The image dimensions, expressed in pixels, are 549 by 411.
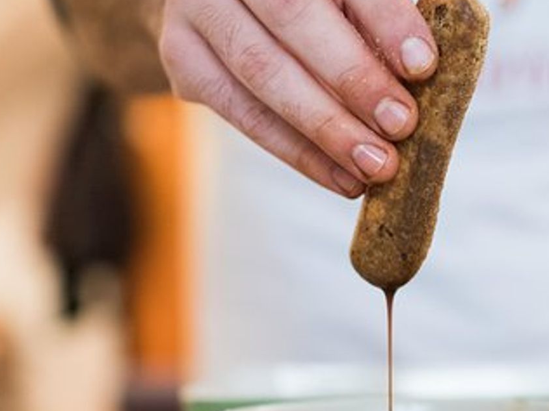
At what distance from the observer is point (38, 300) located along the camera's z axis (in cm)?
513

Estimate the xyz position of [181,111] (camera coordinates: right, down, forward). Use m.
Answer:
(-0.43, -0.44, 4.92)

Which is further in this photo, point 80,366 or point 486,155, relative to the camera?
point 80,366

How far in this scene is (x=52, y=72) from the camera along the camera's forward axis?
200 inches

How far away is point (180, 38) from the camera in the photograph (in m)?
0.49

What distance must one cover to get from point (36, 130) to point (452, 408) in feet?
16.1

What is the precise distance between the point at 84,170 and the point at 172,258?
700mm

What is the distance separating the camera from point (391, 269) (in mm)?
446

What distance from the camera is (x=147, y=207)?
16.5 ft

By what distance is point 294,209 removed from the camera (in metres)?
0.99

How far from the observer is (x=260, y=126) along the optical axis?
491 millimetres

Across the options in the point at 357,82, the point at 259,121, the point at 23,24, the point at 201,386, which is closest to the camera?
the point at 357,82

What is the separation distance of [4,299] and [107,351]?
538mm

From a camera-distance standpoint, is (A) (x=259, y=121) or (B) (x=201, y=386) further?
(B) (x=201, y=386)

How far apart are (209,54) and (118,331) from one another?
4690 millimetres

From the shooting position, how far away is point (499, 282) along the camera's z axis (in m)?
0.96

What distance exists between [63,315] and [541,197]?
379cm

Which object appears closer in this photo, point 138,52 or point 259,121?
point 259,121

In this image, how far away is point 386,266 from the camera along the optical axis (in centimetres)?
45

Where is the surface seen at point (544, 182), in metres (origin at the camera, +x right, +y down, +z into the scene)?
(0.26, -0.02, 0.97)

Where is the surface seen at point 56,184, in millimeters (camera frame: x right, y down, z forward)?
(-919, -85, 4566)

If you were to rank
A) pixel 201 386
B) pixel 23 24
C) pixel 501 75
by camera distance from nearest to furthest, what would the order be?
pixel 201 386 < pixel 501 75 < pixel 23 24

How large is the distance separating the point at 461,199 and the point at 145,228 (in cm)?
412
